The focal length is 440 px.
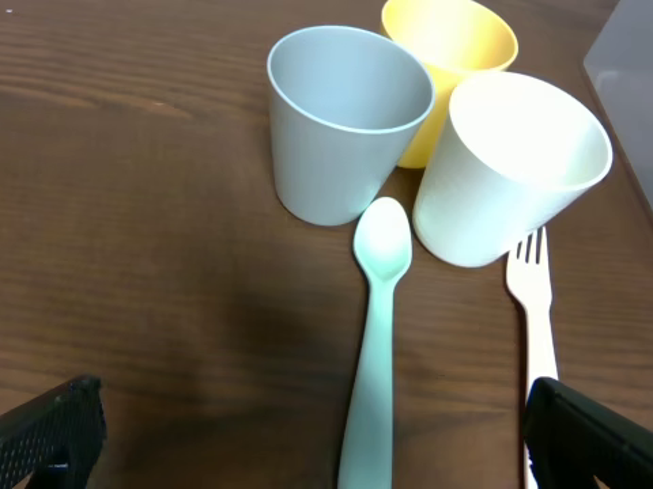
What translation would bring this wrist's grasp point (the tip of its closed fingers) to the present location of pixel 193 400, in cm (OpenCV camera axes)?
(-5.3, 3.4, 9.5)

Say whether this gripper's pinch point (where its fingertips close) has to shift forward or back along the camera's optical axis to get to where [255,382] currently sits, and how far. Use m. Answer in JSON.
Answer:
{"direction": "forward", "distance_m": 0.104}

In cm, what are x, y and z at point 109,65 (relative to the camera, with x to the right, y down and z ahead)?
(-15.2, -12.5, 30.0)

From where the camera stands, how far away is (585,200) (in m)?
0.31

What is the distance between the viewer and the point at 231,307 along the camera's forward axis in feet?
0.71

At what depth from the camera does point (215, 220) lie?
9.61 inches

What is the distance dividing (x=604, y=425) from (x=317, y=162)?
157mm

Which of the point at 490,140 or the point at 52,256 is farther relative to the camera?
the point at 490,140

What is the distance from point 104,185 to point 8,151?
0.06 m

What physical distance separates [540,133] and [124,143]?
23.5cm

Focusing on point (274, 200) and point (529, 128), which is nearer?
point (529, 128)

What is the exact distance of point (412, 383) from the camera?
21.3 centimetres

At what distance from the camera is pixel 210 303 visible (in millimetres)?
216

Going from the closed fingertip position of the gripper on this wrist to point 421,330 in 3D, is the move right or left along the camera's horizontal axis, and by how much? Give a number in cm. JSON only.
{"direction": "right", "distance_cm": 5.4}

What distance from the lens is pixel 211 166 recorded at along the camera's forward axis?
0.27 meters

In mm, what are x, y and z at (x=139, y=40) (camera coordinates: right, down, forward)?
(-140, -153, 321)

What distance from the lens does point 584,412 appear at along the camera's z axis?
0.250 ft

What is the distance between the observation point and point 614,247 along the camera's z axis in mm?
286

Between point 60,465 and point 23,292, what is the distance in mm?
153

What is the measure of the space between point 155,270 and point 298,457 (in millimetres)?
113

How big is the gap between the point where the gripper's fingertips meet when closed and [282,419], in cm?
10.8

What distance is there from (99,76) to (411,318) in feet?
0.84

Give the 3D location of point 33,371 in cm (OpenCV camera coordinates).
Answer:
(-12.7, 5.5, 18.4)

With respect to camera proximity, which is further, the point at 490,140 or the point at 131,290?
the point at 490,140

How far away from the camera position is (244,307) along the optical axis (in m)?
0.22
